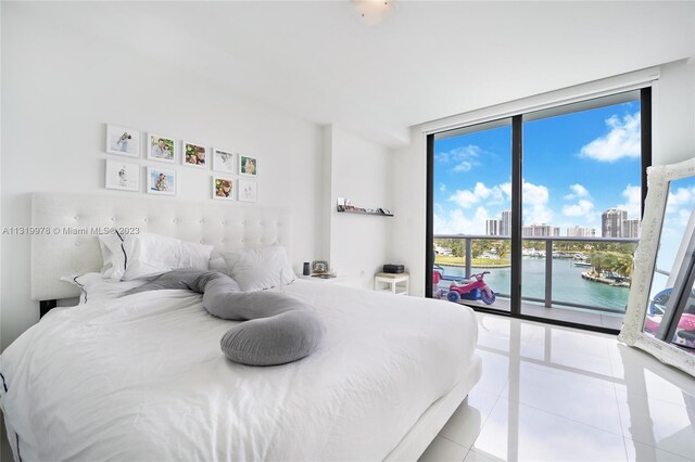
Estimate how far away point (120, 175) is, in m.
2.158
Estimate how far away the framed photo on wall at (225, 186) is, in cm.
277.3
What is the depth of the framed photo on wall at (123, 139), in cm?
215.2
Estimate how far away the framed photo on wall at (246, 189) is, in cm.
296.9
